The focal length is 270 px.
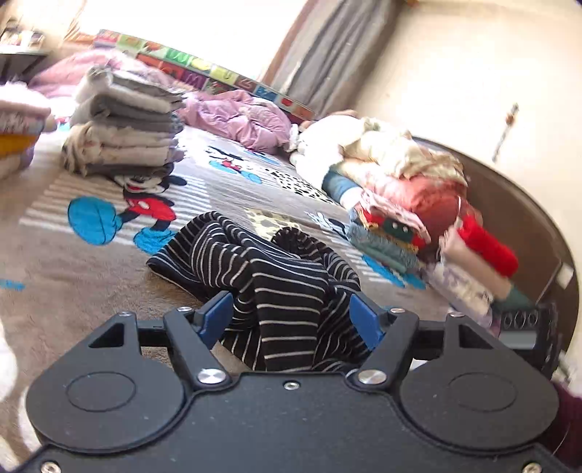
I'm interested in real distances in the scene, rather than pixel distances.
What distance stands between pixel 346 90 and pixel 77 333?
2339 millimetres

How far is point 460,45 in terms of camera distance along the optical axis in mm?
1327

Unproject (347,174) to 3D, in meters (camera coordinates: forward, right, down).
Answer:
(1.192, 0.247, -0.273)

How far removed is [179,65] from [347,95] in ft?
4.446

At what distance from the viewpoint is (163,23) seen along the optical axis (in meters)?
1.236

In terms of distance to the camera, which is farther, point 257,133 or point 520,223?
point 257,133

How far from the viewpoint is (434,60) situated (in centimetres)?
150.7

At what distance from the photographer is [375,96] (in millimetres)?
1949

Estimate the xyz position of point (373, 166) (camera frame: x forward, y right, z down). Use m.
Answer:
(1.095, 0.344, -0.290)

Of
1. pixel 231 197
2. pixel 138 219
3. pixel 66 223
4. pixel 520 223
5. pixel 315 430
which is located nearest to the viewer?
pixel 315 430

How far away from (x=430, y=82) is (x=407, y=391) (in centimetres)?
210.4

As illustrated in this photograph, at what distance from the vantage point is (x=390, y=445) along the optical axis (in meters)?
0.038

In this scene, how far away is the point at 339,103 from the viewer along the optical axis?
205.5 cm

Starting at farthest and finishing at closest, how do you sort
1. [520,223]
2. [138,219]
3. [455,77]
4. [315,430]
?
[455,77] > [520,223] > [138,219] > [315,430]

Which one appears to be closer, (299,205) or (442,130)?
(299,205)

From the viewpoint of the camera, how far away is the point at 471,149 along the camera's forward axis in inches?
51.04

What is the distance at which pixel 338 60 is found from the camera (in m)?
1.803

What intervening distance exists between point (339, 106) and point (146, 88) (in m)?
1.959

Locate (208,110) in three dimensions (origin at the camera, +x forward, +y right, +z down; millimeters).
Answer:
(1417, -492, -729)

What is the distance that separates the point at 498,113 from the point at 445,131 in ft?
1.299

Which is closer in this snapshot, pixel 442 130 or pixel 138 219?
pixel 138 219

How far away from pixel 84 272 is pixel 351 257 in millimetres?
542

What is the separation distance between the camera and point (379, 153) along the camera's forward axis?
105.1 centimetres
